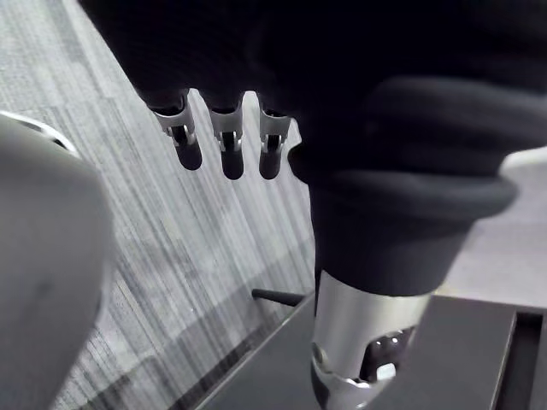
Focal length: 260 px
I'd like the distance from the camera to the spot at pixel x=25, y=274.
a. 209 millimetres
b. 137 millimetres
b. 137 millimetres
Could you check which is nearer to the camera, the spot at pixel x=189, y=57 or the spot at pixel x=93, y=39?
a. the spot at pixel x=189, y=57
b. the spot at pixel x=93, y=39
a. the spot at pixel x=189, y=57
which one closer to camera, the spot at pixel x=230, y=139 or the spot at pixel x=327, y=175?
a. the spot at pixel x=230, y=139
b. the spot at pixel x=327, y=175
b. the spot at pixel x=327, y=175
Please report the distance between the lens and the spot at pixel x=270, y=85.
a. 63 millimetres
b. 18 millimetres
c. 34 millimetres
a. 63 millimetres
